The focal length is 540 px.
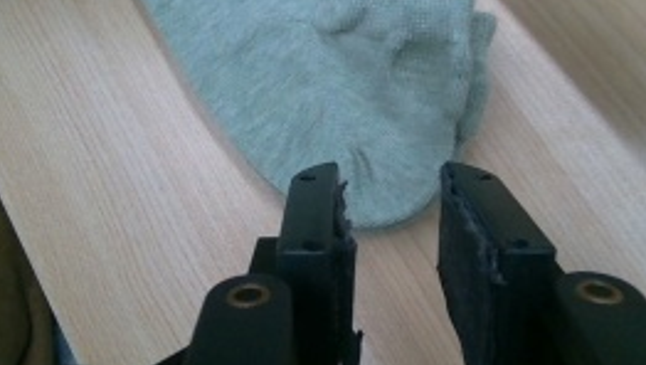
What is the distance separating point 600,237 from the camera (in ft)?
0.486

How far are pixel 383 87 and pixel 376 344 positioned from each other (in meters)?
0.075

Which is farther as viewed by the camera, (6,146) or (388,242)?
(6,146)

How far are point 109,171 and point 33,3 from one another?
75 millimetres

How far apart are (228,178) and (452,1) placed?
8.7 cm

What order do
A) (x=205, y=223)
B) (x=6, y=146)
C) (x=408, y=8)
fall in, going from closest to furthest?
(x=408, y=8)
(x=205, y=223)
(x=6, y=146)

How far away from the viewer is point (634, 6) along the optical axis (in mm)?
157

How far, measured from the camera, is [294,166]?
0.534 ft

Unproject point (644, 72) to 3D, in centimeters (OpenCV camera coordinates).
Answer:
(9.5, -3.2, 15.3)

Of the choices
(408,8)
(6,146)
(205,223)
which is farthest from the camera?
(6,146)

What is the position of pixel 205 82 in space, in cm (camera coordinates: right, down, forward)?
(-3.7, -3.2, 17.3)

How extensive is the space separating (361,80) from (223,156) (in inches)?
2.02

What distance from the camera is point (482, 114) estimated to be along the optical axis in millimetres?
160

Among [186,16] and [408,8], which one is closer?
[408,8]

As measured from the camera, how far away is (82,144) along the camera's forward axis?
186mm

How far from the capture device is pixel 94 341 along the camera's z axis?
172 mm

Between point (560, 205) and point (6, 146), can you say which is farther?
point (6, 146)

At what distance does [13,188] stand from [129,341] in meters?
0.069

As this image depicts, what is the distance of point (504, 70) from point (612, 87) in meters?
0.032

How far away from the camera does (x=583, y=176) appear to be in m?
0.152

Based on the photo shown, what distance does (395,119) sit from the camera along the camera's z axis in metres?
0.157

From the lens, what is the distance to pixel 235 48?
0.172 metres

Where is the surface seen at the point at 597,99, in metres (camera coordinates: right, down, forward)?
(0.082, -0.024, 0.155)
